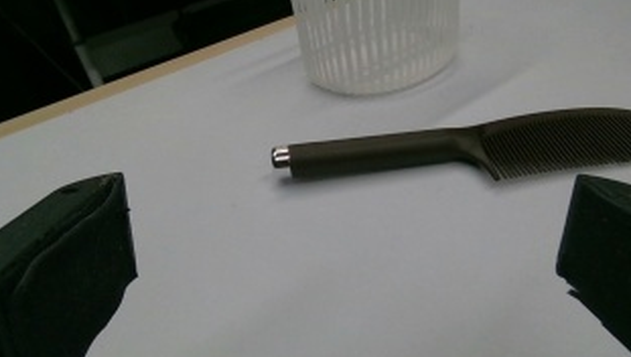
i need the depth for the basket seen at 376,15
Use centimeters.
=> 28.4 centimeters
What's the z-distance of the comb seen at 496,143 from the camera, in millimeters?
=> 242 millimeters
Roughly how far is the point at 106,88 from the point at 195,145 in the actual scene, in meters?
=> 0.235 meters
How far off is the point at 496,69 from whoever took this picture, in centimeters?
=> 33.4 centimeters
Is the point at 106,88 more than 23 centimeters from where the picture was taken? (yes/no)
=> Yes
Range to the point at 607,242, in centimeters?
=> 8.0 centimeters
